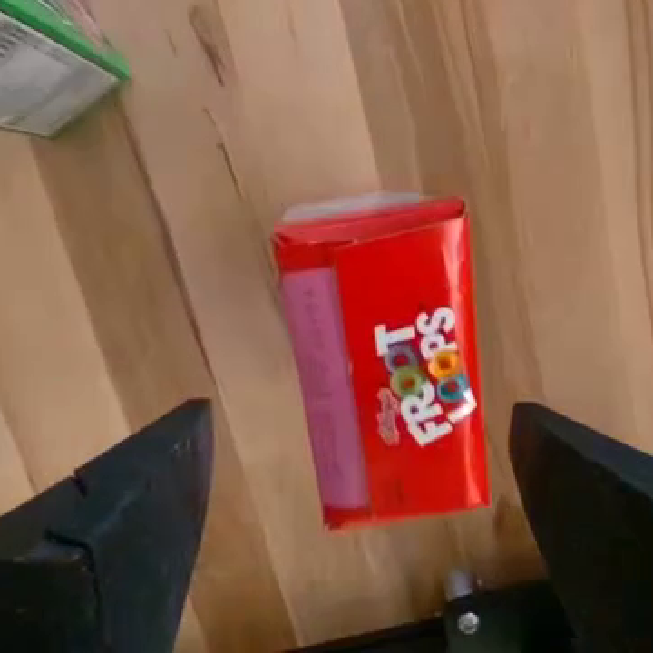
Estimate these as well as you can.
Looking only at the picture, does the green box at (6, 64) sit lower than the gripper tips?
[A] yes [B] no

B

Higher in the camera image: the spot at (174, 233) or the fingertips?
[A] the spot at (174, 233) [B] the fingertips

A

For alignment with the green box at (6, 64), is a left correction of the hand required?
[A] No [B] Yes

B

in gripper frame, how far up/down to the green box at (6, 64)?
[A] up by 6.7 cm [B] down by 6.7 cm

A

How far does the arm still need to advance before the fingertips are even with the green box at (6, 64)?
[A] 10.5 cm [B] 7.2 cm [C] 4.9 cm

B

